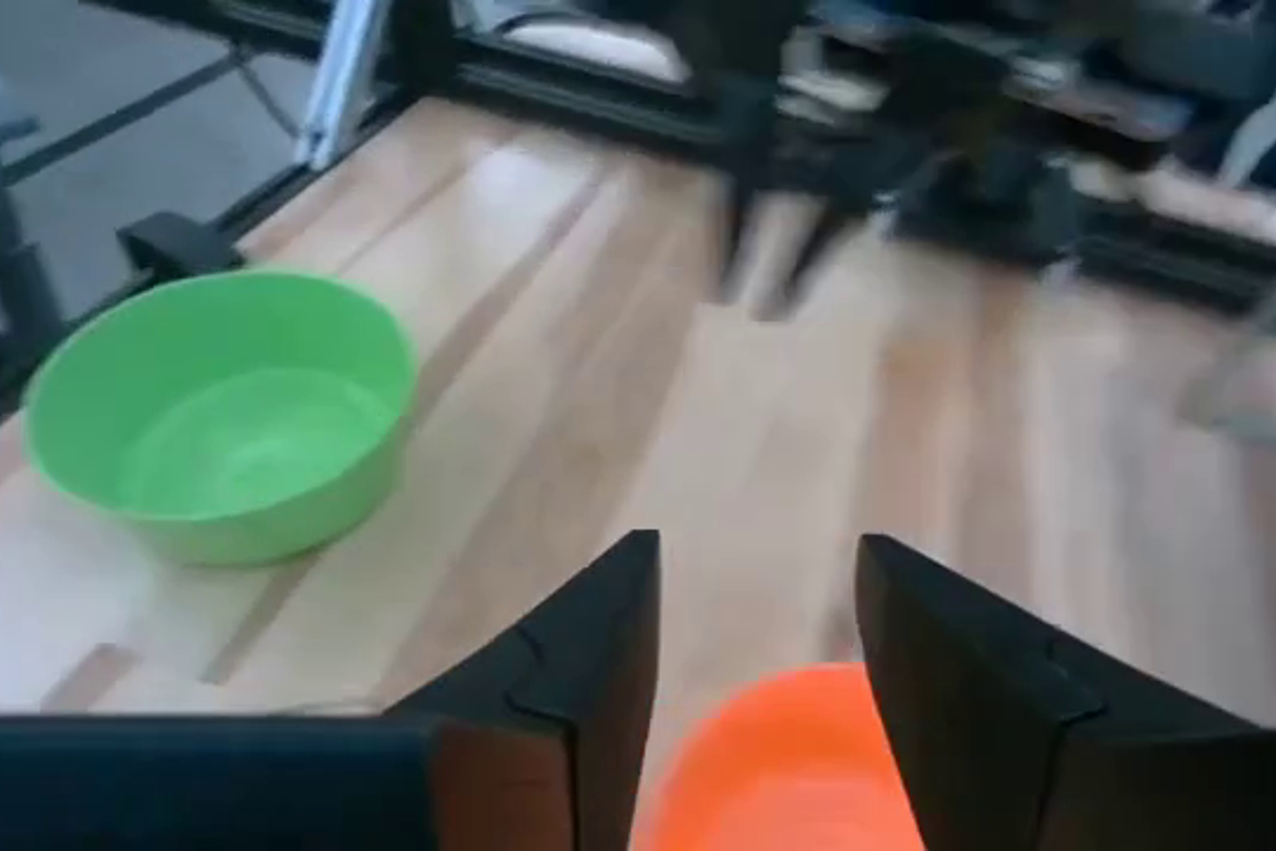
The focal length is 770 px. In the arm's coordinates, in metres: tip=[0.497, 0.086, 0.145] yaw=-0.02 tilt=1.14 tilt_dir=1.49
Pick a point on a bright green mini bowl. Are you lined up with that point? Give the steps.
Bright green mini bowl: pixel (218, 405)
Spot straight below the gripper: (681, 825)
Gap right in the image ≈ -0.184 m
Gap up in the image ≈ 0.155 m
Image right, in the arm's axes = (cos(yaw), sin(yaw)) = (cos(-0.02), sin(-0.02)) = (1.000, -0.020)
Image up, in the arm's axes = (-sin(yaw), cos(yaw)) = (0.020, 1.000)
Move = gap right × image right + gap up × image up = -0.184 × (1.000, -0.020) + 0.155 × (0.020, 1.000) = (-0.181, 0.159) m
New position = tip + move = (0.497, 0.086) + (-0.181, 0.159) = (0.316, 0.245) m
Length of the move = √((-0.181)² + 0.159²) = 0.241 m
Lined up (within 0.02 m)? 0.241 ≥ 0.02, so no
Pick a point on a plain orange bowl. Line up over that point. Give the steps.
Plain orange bowl: pixel (780, 781)
Spot straight below the gripper: (681, 825)
Gap right in the image ≈ 0.034 m
Gap up in the image ≈ 0.024 m
Image right, in the arm's axes = (cos(yaw), sin(yaw)) = (cos(-0.02), sin(-0.02)) = (1.000, -0.020)
Image up, in the arm's axes = (-sin(yaw), cos(yaw)) = (0.020, 1.000)
Move = gap right × image right + gap up × image up = 0.034 × (1.000, -0.020) + 0.024 × (0.020, 1.000) = (0.034, 0.023) m
New position = tip + move = (0.497, 0.086) + (0.034, 0.023) = (0.531, 0.109) m
Length of the move = √(0.034² + 0.023²) = 0.041 m
Lined up to begin with (within 0.02 m)? 0.041 ≥ 0.02, so no
